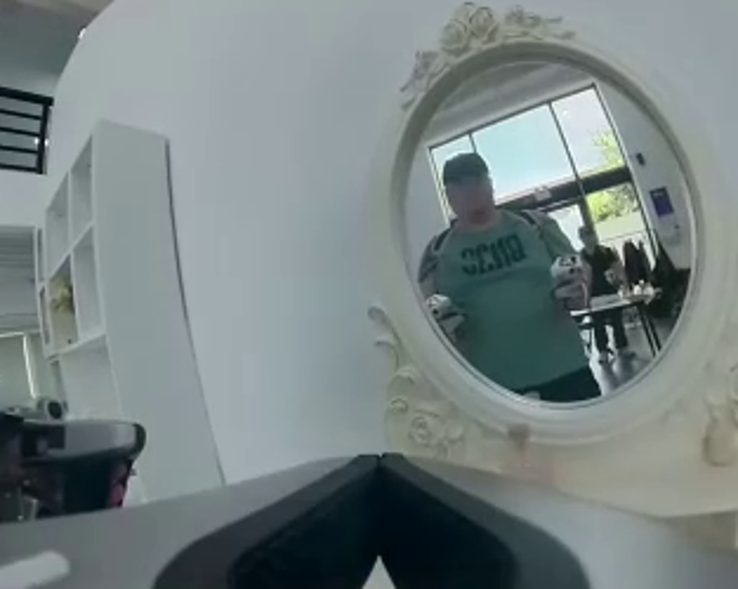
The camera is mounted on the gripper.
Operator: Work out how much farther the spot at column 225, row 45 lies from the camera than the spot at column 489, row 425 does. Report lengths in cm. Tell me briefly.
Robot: Around 37.4 cm, I think.
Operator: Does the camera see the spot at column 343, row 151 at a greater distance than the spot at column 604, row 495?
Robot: Yes
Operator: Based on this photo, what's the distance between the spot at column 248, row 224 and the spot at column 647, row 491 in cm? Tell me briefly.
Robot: Around 93.5 cm.
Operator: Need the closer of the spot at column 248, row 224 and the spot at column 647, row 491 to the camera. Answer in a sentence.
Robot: Pretty sure it's the spot at column 647, row 491.
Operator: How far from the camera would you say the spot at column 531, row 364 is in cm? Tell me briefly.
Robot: Depth: 52.3 cm.
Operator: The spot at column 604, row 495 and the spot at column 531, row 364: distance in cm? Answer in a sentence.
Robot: I get 23.1 cm.
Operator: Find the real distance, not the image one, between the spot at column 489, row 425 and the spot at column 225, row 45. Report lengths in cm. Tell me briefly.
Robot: Estimated: 119.0 cm.
